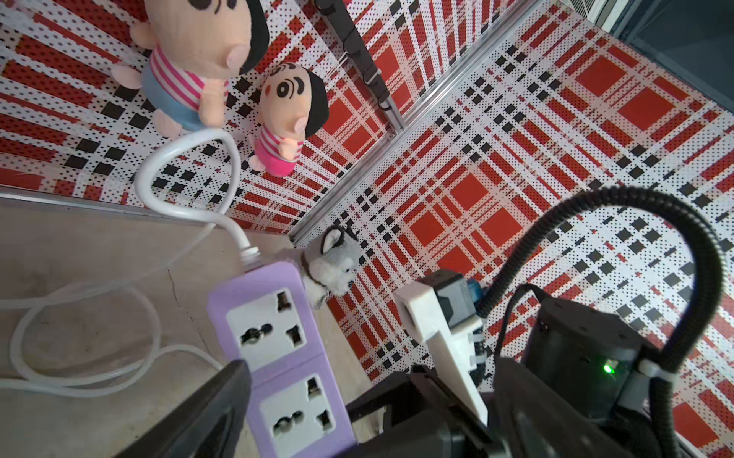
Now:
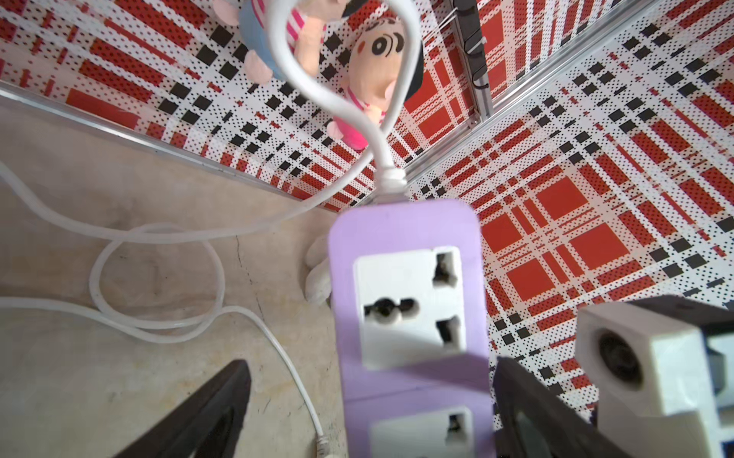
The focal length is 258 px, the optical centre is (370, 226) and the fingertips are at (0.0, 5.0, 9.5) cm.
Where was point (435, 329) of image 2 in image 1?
[286, 336]
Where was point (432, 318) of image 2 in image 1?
[283, 330]
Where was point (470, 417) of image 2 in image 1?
[318, 378]
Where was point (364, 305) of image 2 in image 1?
[240, 336]
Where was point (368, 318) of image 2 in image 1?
[245, 342]
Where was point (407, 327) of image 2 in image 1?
[268, 340]
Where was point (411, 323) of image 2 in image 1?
[269, 337]
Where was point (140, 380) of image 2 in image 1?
[82, 434]
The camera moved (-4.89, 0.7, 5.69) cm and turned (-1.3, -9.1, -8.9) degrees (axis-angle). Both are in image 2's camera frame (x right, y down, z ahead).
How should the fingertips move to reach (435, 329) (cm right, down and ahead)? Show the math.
Match in image 1: (286, 336)
Lens distortion: small
Without the rotation = (286, 336) rotated by (1.3, 9.1, 8.9) degrees = (315, 314)
Disparity in x = 315 − 435 = -120 px
Pixels from centre = 315 − 370 = -55 px
Depth = (focal length × move right − pixels from centre × move ahead) ÷ disparity = (258 × (-4.89) − (-55) × 5.69) ÷ (-120) = (-1261.62 − (-312.95)) ÷ (-120) = -948.67 ÷ (-120) = 7.9 cm
Right of the camera ≈ 2.0 cm
Down from the camera ≈ 3.0 cm
From the fingertips = (right, down, depth) − fingertips = (2.0, 3.0, 7.9) − (0.0, 5.0, 9.5) = (2.0, -2.0, -1.6) cm
Is that point where the fingertips would close? no
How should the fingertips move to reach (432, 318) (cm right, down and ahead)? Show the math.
Match in image 1: (283, 330)
Lens distortion: small
Without the rotation = (283, 330) rotated by (1.3, 9.1, 8.9) degrees = (313, 308)
Disparity in x = 313 − 432 = -119 px
Pixels from centre = 313 − 370 = -57 px
Depth = (focal length × move right − pixels from centre × move ahead) ÷ disparity = (258 × (-4.89) − (-57) × 5.69) ÷ (-119) = (-1261.62 − (-324.33)) ÷ (-119) = -937.29 ÷ (-119) = 7.9 cm
Right of the camera ≈ 1.9 cm
Down from the camera ≈ 2.6 cm
From the fingertips = (right, down, depth) − fingertips = (1.9, 2.6, 7.9) − (0.0, 5.0, 9.5) = (1.9, -2.4, -1.6) cm
Is that point where the fingertips would close? no
